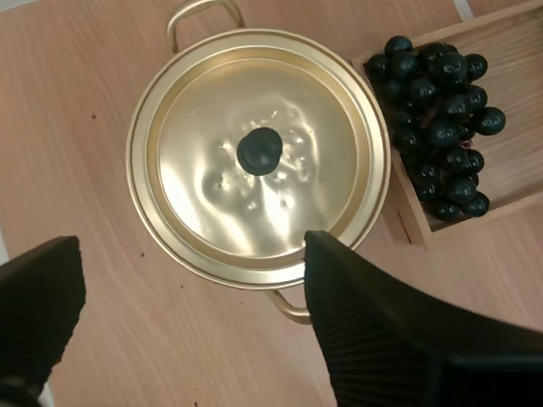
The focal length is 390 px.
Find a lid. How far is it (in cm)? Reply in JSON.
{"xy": [211, 177], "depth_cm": 25.5}
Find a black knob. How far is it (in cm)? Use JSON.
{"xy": [260, 150], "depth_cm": 22.9}
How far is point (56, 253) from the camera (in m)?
0.10
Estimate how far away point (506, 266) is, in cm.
32.7
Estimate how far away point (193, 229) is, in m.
0.25
